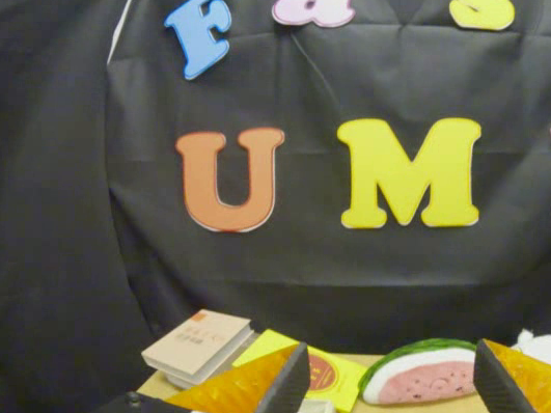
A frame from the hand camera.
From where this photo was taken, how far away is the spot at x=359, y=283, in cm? 81.5 cm.
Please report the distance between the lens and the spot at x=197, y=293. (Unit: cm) 97.0 cm.
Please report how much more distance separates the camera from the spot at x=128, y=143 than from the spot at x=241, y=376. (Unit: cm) 86.9 cm.
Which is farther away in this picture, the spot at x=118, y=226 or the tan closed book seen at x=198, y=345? The spot at x=118, y=226.
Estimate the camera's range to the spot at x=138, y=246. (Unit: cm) 103.1 cm.
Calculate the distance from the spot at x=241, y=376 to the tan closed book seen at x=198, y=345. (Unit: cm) 66.2 cm.
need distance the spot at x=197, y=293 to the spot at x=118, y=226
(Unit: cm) 36.9 cm.
